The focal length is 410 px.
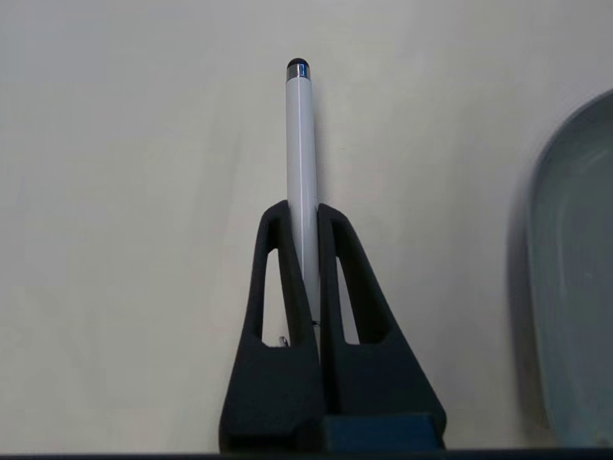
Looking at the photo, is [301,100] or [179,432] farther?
[179,432]

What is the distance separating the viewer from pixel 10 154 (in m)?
0.182

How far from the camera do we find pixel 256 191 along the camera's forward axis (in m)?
0.162

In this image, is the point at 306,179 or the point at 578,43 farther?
the point at 578,43

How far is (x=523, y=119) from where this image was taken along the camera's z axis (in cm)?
15.5

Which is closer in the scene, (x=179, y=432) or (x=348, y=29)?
(x=179, y=432)

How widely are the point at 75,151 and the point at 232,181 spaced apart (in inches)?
3.02

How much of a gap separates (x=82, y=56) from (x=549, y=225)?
206mm

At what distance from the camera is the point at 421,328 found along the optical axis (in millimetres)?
144

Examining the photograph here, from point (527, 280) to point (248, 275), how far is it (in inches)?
3.82

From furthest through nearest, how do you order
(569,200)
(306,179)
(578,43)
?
(578,43) → (569,200) → (306,179)

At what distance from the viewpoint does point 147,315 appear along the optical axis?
15.8cm

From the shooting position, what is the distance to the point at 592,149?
13.8cm

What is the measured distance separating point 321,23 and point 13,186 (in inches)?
6.11

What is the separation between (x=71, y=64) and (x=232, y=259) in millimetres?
126

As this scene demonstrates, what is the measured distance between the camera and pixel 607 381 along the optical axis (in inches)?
5.07

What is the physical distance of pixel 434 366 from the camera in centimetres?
14.1

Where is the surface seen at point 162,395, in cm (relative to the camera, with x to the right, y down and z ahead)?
(-5.4, 6.3, 15.0)

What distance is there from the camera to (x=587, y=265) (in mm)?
136

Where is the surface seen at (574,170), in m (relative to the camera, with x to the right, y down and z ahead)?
(0.085, -0.019, 0.137)

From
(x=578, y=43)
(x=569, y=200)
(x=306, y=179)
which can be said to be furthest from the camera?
(x=578, y=43)

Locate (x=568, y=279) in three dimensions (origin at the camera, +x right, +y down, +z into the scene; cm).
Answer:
(8.2, 1.6, 13.5)

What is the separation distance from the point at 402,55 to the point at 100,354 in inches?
6.64
